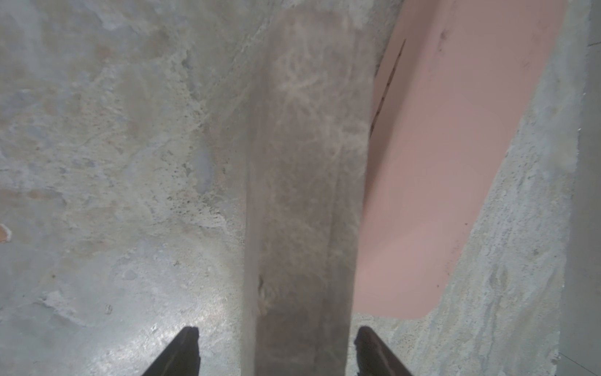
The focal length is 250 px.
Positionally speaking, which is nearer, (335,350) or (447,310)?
(335,350)

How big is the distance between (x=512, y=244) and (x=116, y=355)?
0.272 meters

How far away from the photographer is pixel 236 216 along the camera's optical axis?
12.5 centimetres

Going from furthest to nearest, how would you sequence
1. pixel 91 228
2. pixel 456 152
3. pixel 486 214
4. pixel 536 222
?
pixel 536 222, pixel 486 214, pixel 456 152, pixel 91 228

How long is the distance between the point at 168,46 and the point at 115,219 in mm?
76

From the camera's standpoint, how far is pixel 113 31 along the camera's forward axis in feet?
0.306

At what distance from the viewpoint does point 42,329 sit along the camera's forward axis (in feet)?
0.337

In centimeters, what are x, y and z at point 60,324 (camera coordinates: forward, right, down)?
(10.5, -11.5, 6.1)

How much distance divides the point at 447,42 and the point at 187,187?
13.0 centimetres

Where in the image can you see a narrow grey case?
[299, 192]

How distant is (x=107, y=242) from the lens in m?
0.106

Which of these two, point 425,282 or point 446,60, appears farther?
point 425,282

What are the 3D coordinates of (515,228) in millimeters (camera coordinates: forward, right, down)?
(200, 159, 28)

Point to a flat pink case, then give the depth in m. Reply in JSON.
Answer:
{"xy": [466, 154], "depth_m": 0.129}

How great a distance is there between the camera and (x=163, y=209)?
0.112 m

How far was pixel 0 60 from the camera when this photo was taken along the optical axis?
0.271 feet

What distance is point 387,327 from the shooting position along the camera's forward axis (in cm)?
17.6

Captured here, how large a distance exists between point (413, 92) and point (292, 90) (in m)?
0.068

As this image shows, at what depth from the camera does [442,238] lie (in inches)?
5.38
